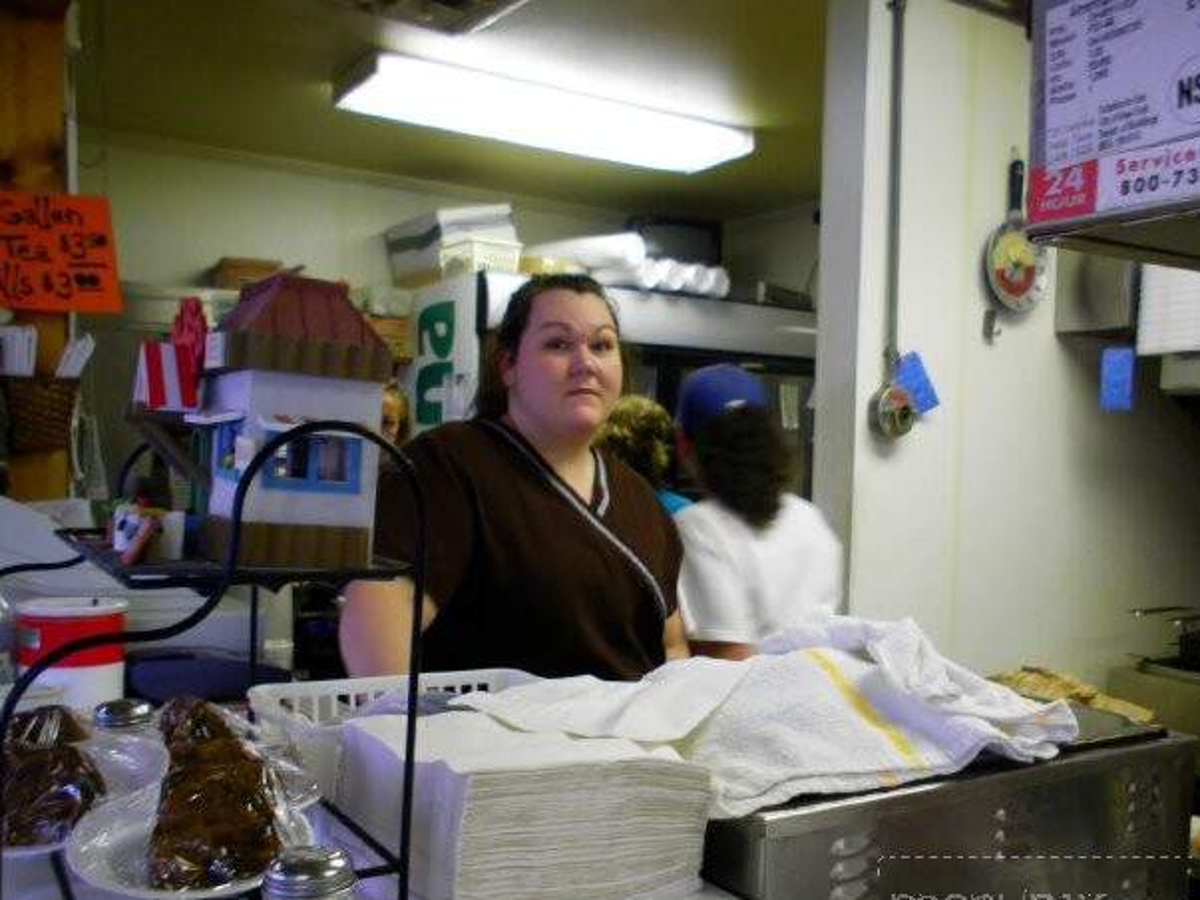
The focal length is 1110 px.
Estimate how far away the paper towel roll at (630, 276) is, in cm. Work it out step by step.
Endpoints: (591, 274), (660, 274)
Actual size ≈ 23.9 cm
Apparent size = 660 - 591 = 69 px
Distance from the camera = focal length × actual size / apparent size = 1110 × 23.9 / 69 = 384.5 cm
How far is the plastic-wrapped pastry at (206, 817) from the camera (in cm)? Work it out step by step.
Endpoints: (149, 841), (282, 841)
Actual size ≈ 9.2 cm
Apparent size = 282 - 149 = 133 px
Distance from the camera = focal length × actual size / apparent size = 1110 × 9.2 / 133 = 76.8 cm
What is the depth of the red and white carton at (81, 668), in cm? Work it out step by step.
Endpoints: (84, 597), (84, 715)
Actual size ≈ 16.2 cm
Apparent size = 715 - 597 = 118 px
Distance from the camera = focal length × actual size / apparent size = 1110 × 16.2 / 118 = 152.4 cm
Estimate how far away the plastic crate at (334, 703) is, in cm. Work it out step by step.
Endpoints: (246, 698), (533, 680)
Actual size ≈ 29.7 cm
Apparent size = √((533 - 246)² + (698 - 680)²) = 288 px
Distance from the camera = focal length × actual size / apparent size = 1110 × 29.7 / 288 = 114.5 cm
